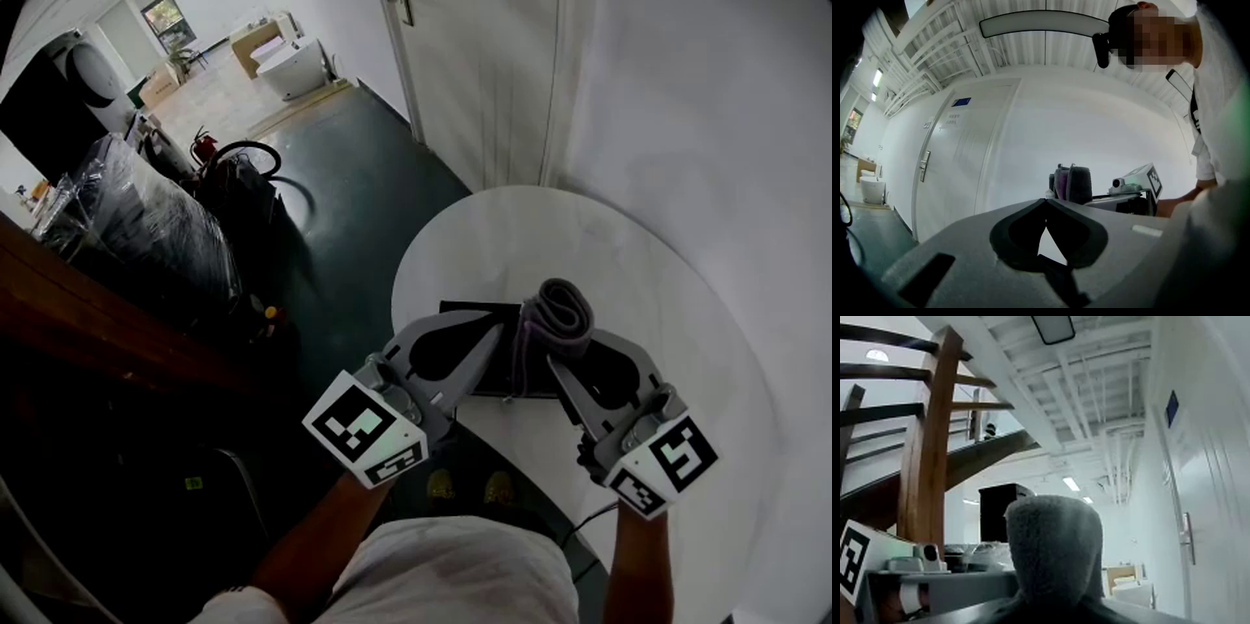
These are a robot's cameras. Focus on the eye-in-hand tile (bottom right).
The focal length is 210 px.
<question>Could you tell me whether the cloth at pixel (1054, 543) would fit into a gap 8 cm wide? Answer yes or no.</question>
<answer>yes</answer>
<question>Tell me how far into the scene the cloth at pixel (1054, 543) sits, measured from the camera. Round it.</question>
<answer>Roughly 9 cm from the viewpoint.</answer>
